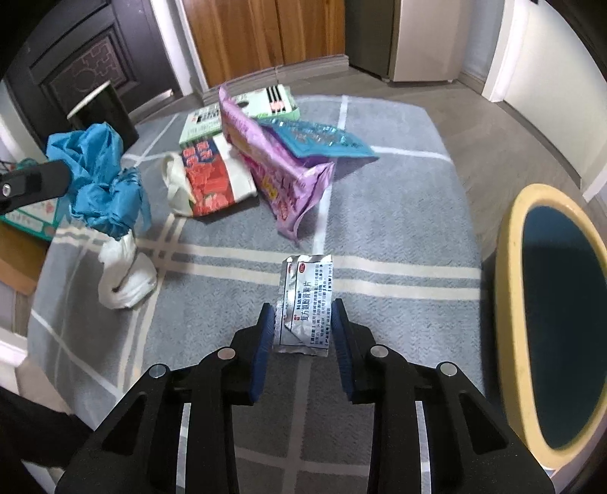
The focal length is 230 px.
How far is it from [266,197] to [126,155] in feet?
0.851

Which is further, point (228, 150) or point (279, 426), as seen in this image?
point (228, 150)

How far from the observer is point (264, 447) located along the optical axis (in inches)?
3.74

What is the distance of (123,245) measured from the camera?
0.168m

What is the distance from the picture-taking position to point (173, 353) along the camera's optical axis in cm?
12.5

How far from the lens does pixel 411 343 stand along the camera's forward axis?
11.6 cm

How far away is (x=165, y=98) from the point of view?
87.4 cm

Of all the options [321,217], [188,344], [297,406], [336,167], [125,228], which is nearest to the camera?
[125,228]

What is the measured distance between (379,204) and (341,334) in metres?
0.105

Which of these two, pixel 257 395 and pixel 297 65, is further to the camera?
pixel 297 65

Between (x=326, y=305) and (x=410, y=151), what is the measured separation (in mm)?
164

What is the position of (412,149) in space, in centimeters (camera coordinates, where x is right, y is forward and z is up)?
(10.2, 18.9, 9.6)

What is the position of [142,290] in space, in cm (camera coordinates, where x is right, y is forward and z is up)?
(-11.9, 14.1, -2.9)

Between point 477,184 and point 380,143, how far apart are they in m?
0.470

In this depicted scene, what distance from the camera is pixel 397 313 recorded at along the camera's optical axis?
125 millimetres

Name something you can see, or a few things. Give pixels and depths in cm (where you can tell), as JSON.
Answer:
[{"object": "yellow-rimmed bin", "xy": [512, 266]}, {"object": "grey checked cloth", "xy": [398, 228], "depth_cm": 15.2}]

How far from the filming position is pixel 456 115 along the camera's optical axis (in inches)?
24.70

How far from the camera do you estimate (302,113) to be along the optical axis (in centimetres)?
23.0
